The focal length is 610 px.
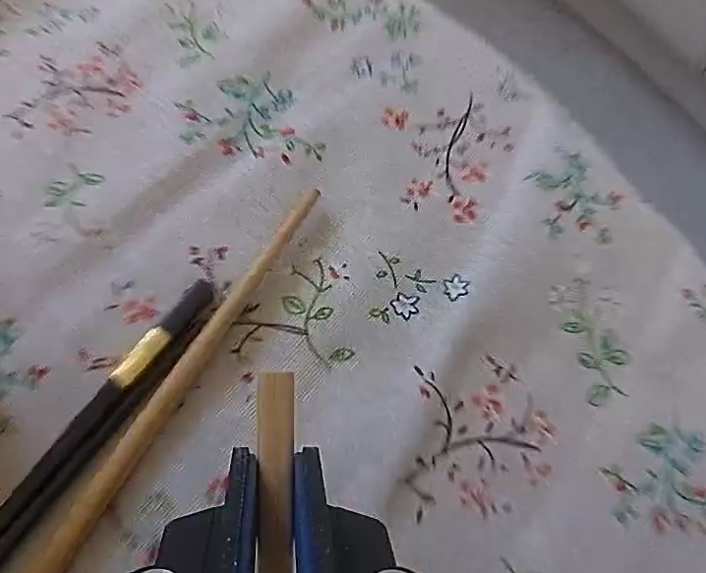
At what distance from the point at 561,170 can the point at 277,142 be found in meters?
0.108

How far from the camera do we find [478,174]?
0.216 metres

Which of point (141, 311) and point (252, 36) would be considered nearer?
point (141, 311)

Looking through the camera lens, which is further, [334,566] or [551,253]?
[551,253]

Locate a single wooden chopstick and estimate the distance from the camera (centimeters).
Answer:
(275, 426), 11.6 centimeters

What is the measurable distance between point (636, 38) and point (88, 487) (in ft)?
2.387

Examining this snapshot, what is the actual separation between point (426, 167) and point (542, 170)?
0.046m

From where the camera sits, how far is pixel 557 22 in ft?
2.236

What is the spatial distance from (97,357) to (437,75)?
0.553ft

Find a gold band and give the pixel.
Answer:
[139, 356]

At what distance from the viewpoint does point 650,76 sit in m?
0.653

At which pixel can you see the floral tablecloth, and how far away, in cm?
[477,229], 20.6 cm

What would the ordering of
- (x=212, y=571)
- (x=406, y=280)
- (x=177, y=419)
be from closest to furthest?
1. (x=212, y=571)
2. (x=177, y=419)
3. (x=406, y=280)

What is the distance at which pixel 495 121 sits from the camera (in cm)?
22.8

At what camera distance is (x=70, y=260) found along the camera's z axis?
0.182 m

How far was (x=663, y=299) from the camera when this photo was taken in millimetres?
206

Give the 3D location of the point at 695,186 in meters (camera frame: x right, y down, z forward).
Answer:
(0.388, -0.115, 0.598)

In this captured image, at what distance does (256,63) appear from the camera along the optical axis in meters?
0.227

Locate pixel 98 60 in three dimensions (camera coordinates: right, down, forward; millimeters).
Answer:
(-101, -94, 220)

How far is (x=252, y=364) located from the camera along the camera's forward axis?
0.176 m
